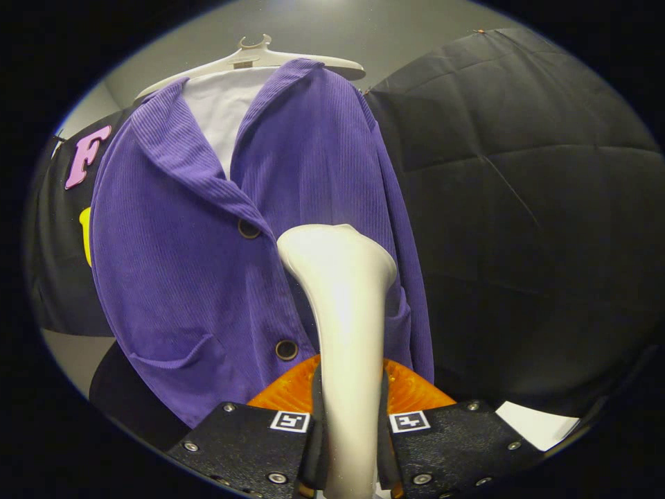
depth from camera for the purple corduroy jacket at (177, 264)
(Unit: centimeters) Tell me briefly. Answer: 16.8 centimetres, roughly.
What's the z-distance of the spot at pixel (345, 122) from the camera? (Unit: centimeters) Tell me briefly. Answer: I'd say 21.7 centimetres.
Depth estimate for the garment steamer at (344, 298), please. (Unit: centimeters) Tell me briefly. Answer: Looks like 12.5 centimetres.
